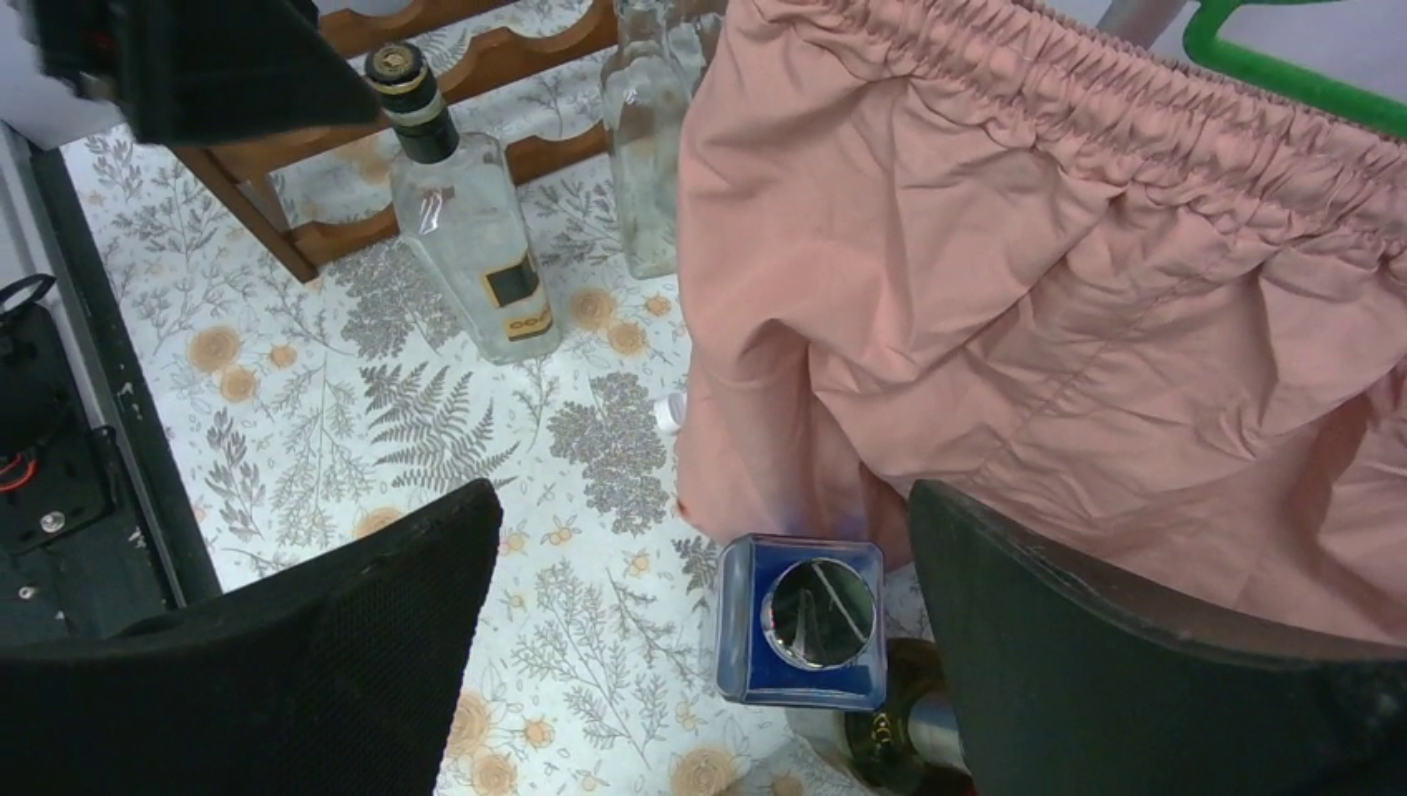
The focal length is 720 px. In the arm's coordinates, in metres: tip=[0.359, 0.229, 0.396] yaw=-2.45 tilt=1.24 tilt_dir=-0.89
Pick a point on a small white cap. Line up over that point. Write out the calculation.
Small white cap: at (666, 402)
Where the gripper would land: (690, 624)
Offset right in the picture ≈ -0.020 m
Offset up in the picture ≈ 0.159 m
Picture right, in the arm's axes = (cos(yaw), sin(yaw)) = (cos(-2.45), sin(-2.45)) = (-0.770, -0.638)
Picture up, in the arm's axes = (-sin(yaw), cos(yaw)) = (0.638, -0.770)
Move = offset right × picture right + offset up × picture up = -0.020 × (-0.770, -0.638) + 0.159 × (0.638, -0.770) = (0.117, -0.110) m
Goal = tip + move = (0.359, 0.229) + (0.117, -0.110) = (0.476, 0.119) m
Distance to move = √(0.117² + (-0.110)²) = 0.161 m
Already lined up (within 0.02 m)? 0.161 ≥ 0.02, so no
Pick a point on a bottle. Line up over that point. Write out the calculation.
Bottle: at (452, 181)
Where the gripper would land: (690, 624)
Offset right in the picture ≈ -0.132 m
Offset up in the picture ≈ 0.214 m
Picture right, in the arm's axes = (cos(yaw), sin(yaw)) = (cos(-2.45), sin(-2.45)) = (-0.770, -0.638)
Picture up, in the arm's axes = (-sin(yaw), cos(yaw)) = (0.638, -0.770)
Move = offset right × picture right + offset up × picture up = -0.132 × (-0.770, -0.638) + 0.214 × (0.638, -0.770) = (0.238, -0.081) m
Goal = tip + move = (0.359, 0.229) + (0.238, -0.081) = (0.597, 0.148) m
Distance to move = √(0.238² + (-0.081)²) = 0.251 m
Already lined up (within 0.02 m)? 0.251 ≥ 0.02, so no
